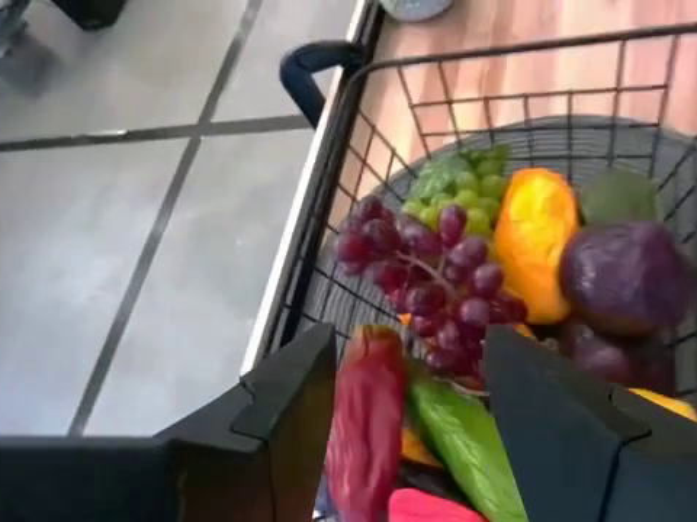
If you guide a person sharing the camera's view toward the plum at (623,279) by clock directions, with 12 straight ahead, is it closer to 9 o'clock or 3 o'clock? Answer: 3 o'clock
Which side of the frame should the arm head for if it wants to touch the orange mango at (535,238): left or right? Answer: Right
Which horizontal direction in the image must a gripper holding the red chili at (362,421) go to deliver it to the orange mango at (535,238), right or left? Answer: Right
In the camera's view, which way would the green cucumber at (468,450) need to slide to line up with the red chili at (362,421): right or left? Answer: Left
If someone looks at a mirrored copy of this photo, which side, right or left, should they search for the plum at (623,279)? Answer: Left
